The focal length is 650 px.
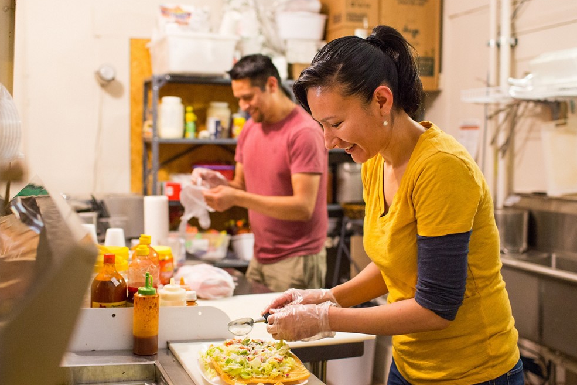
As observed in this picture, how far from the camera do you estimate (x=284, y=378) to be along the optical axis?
5.33 feet

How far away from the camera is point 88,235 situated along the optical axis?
80 centimetres

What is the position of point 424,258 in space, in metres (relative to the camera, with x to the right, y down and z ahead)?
(0.31, 0.15, 1.46)

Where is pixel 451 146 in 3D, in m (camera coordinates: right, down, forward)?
(0.38, -0.11, 1.52)

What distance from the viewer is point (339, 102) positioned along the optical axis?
5.29 ft

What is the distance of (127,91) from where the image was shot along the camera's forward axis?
4.84 metres

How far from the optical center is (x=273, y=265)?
326 cm

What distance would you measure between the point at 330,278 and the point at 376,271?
3.37 meters

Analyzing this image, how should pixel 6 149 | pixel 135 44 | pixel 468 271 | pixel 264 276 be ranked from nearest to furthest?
1. pixel 6 149
2. pixel 468 271
3. pixel 264 276
4. pixel 135 44

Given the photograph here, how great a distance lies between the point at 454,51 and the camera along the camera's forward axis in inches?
193

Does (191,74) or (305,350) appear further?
(191,74)

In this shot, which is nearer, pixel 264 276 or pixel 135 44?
pixel 264 276

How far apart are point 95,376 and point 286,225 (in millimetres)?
1585

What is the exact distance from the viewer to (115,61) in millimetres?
4787

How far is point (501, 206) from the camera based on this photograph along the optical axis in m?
4.26

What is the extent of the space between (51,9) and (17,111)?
11.5 feet

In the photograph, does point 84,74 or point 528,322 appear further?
point 84,74

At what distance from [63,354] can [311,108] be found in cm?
110

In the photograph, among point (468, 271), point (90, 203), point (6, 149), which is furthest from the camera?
point (90, 203)

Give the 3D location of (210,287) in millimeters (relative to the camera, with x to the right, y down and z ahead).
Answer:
(-311, 376, 2574)

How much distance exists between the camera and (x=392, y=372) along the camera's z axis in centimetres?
183

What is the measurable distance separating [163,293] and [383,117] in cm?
99

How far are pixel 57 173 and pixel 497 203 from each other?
308cm
